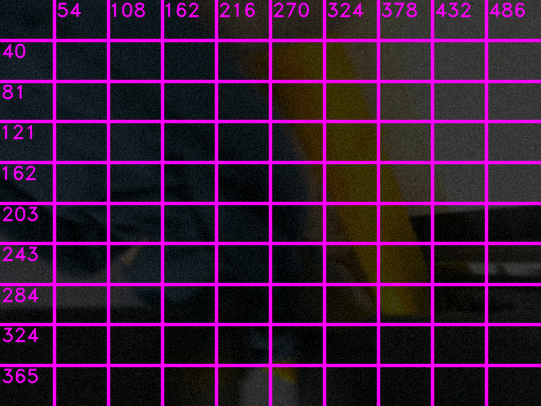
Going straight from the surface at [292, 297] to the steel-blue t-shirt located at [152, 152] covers 0.063 meters.
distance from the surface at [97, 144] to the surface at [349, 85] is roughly 0.105 meters
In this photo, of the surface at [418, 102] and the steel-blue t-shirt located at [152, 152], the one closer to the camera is the steel-blue t-shirt located at [152, 152].
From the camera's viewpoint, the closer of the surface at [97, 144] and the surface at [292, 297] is the surface at [292, 297].
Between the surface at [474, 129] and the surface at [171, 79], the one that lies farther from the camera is the surface at [474, 129].
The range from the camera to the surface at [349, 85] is 0.148 meters.
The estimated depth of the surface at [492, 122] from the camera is 0.150 meters.
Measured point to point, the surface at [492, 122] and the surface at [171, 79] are 0.141 meters apart.
